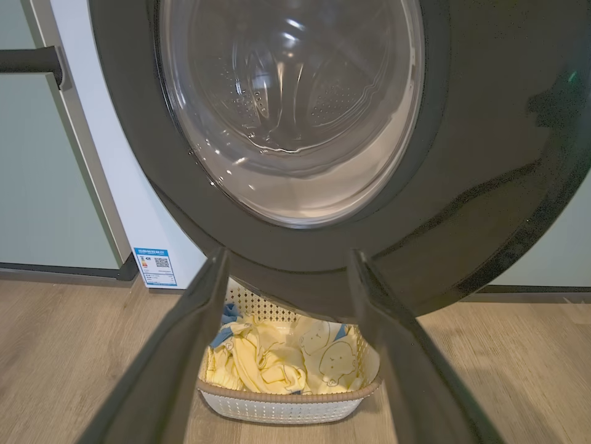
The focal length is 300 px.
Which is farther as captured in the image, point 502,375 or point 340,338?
point 502,375

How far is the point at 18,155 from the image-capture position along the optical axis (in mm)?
452

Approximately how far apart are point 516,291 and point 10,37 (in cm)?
99.7

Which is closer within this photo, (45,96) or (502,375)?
(45,96)

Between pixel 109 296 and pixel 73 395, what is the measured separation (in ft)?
0.705

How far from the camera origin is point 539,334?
25.77 inches

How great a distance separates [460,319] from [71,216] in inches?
31.97

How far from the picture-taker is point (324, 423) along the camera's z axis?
0.489 m

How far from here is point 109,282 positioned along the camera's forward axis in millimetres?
707

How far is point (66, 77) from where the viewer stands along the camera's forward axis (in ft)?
1.293

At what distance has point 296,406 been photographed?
1.278 feet

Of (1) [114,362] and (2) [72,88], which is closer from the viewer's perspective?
(2) [72,88]

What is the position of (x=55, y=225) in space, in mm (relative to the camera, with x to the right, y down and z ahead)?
(-445, 7, 543)

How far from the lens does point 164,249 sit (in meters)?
0.581

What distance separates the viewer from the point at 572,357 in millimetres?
612

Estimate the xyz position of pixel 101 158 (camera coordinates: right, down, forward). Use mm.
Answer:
(-302, -98, 458)

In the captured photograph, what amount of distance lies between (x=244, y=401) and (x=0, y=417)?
1.473 ft
